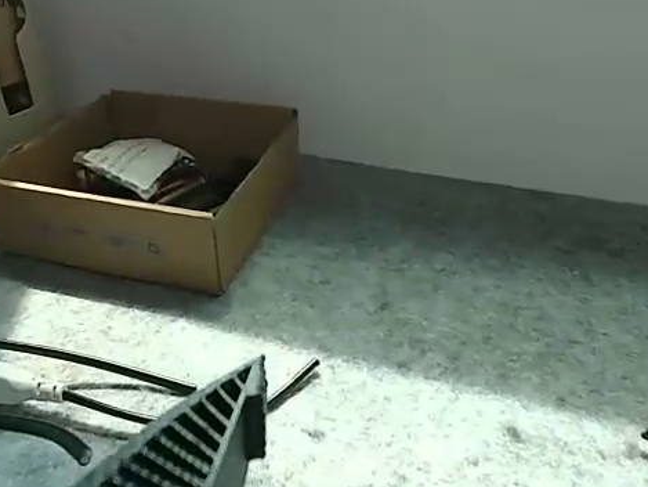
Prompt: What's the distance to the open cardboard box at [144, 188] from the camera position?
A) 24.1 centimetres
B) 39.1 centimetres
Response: B

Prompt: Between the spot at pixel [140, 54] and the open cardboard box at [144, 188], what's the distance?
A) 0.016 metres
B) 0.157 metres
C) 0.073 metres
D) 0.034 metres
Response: B

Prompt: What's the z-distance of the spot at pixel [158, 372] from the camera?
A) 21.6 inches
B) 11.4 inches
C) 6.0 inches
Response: B

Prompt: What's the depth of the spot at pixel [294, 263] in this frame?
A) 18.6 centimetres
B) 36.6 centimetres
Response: B

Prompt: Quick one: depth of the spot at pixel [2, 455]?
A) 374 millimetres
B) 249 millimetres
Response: B

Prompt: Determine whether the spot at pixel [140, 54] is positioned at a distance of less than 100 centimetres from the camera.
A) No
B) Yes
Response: B

